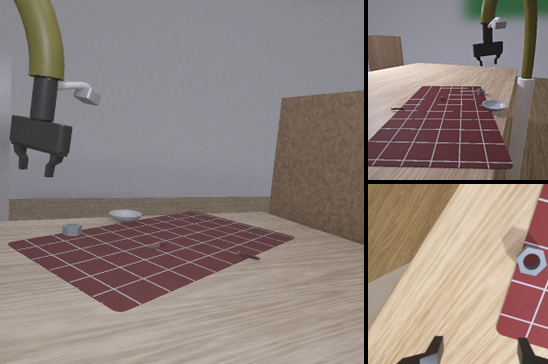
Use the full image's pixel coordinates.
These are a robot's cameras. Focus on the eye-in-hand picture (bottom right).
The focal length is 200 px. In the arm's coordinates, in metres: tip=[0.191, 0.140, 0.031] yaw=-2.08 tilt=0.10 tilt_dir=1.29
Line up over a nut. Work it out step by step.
Nut: at (534, 268)
Spot straight below the gripper: (490, 291)
Offset right in the image ≈ 0.055 m
Offset up in the image ≈ 0.040 m
Image right, in the arm's axes = (cos(yaw), sin(yaw)) = (cos(-2.08), sin(-2.08)) = (-0.487, -0.873)
Image up, in the arm's axes = (-sin(yaw), cos(yaw)) = (0.873, -0.487)
Move = offset right × image right + offset up × image up = 0.055 × (-0.487, -0.873) + 0.040 × (0.873, -0.487) = (0.008, -0.067) m
Goal = tip + move = (0.191, 0.140) + (0.008, -0.067) = (0.199, 0.073) m
Length of the move = √(0.008² + (-0.067)²) = 0.067 m
Lined up already (within 0.02 m)? 0.067 ≥ 0.02, so no
